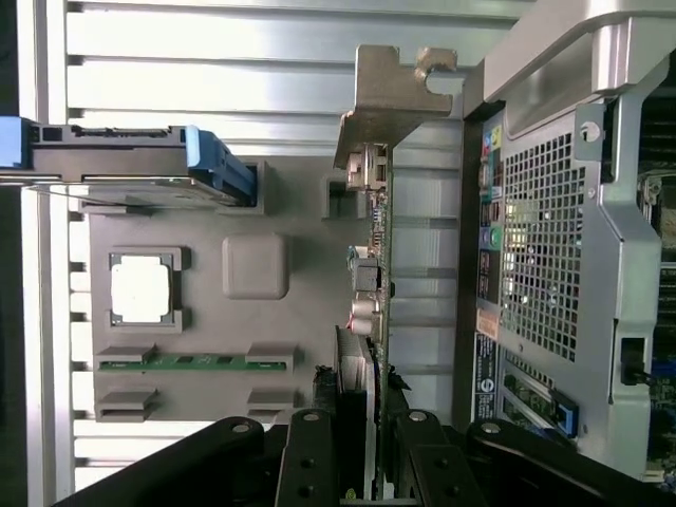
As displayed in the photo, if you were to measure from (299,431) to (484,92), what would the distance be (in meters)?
0.25

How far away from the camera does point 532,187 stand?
0.793 feet

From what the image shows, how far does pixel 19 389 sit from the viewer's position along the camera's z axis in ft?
1.10

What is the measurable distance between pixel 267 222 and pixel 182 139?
15.2cm

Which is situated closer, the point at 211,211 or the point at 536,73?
the point at 536,73

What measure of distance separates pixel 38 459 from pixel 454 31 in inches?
18.78

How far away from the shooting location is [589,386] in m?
0.18

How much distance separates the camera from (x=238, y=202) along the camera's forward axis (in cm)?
27.0

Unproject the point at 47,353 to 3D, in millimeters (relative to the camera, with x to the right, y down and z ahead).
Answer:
(-232, 76, 329)

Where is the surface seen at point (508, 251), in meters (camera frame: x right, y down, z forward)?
(0.110, -0.004, 0.267)

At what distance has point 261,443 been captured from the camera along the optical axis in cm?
9.9

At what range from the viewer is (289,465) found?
84mm

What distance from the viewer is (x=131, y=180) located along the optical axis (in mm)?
172

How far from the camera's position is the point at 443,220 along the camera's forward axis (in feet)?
1.09

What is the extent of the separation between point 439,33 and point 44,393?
42.5cm

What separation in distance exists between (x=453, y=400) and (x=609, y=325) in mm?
179

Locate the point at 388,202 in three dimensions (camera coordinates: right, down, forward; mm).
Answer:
(16, -18, 133)

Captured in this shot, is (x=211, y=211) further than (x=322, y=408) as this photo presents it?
Yes

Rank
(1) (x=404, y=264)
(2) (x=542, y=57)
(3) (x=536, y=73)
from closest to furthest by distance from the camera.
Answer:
1. (2) (x=542, y=57)
2. (3) (x=536, y=73)
3. (1) (x=404, y=264)

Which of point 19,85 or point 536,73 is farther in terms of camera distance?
point 19,85

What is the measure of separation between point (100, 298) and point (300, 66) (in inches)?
9.34

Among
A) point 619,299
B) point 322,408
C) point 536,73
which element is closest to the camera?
point 322,408

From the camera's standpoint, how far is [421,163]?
0.33 meters
